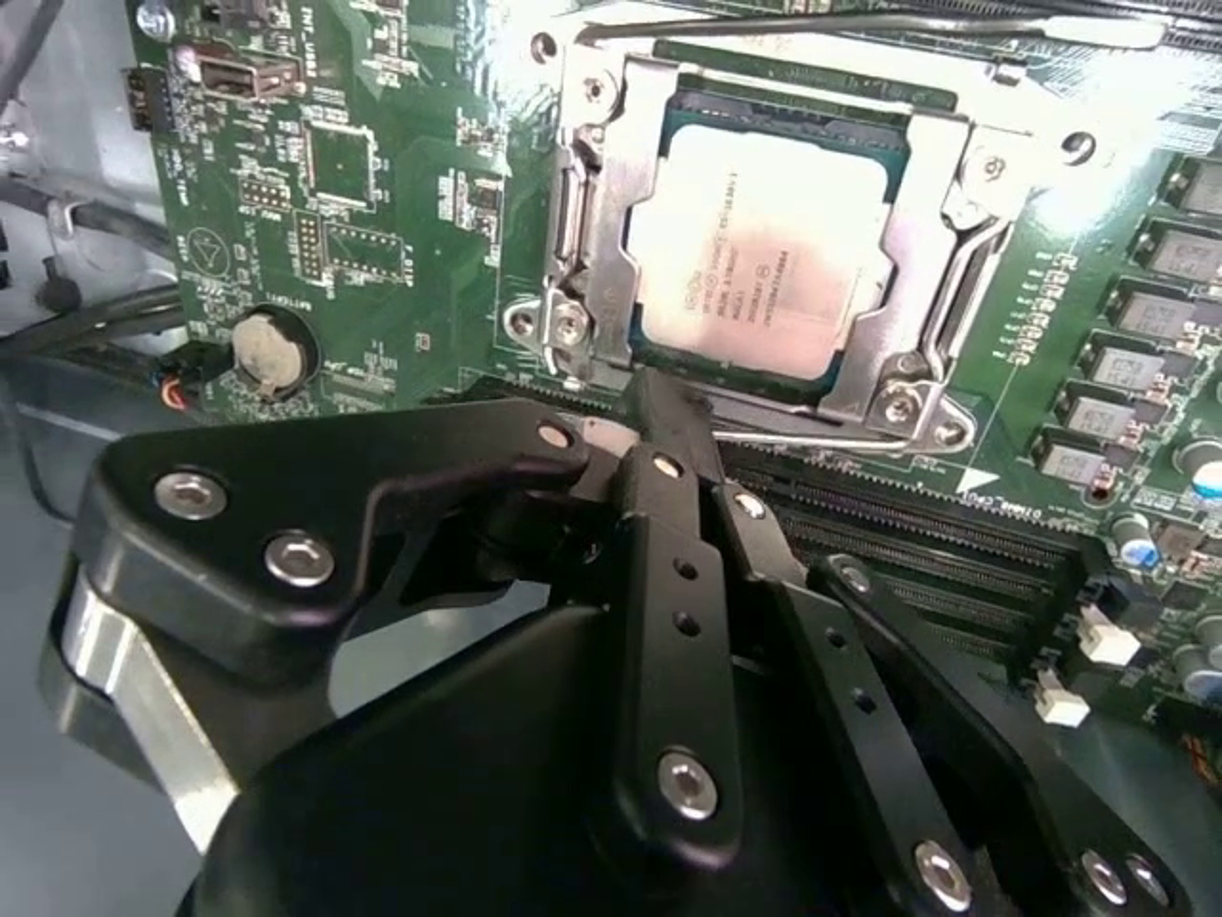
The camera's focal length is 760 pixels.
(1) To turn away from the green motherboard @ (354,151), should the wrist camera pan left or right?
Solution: right
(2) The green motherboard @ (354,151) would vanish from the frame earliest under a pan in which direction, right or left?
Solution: right
